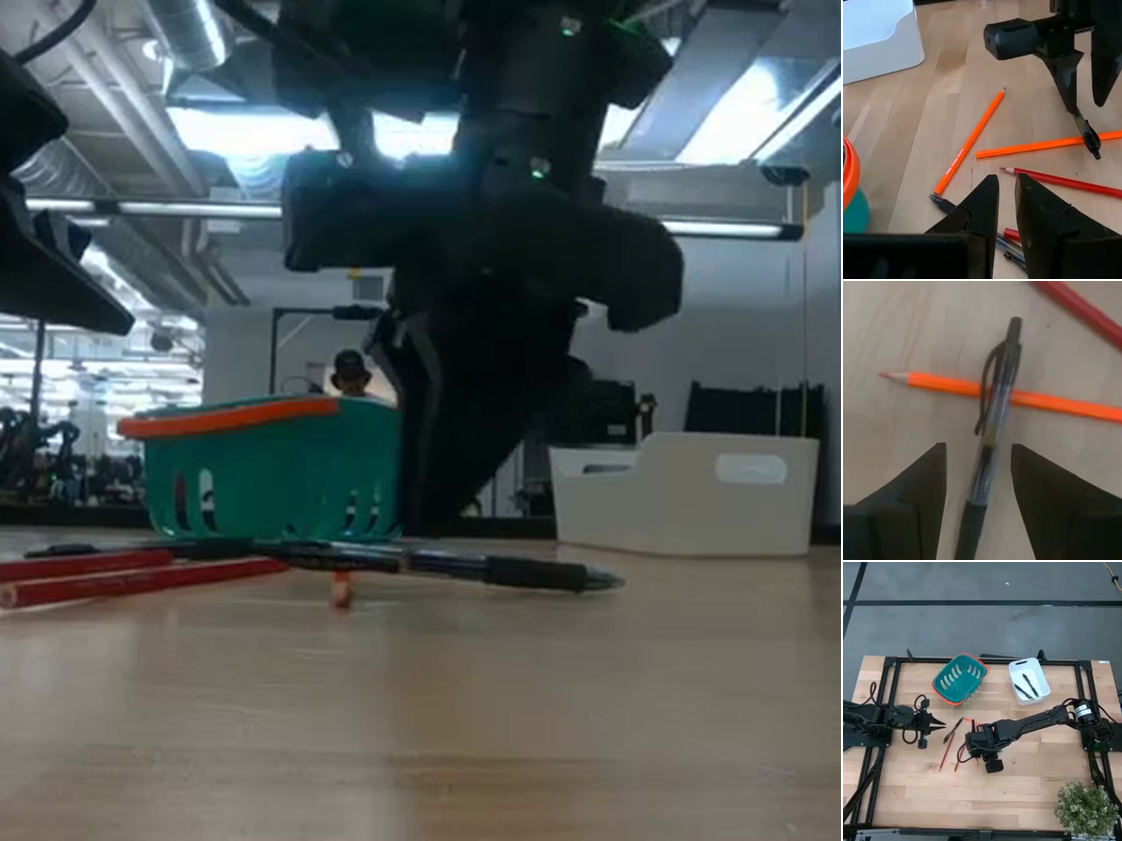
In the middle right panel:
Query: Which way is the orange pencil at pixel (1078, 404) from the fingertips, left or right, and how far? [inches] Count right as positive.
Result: 2.0
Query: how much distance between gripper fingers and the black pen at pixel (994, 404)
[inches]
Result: 1.2
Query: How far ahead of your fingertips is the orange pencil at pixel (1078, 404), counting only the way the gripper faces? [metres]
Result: 0.024
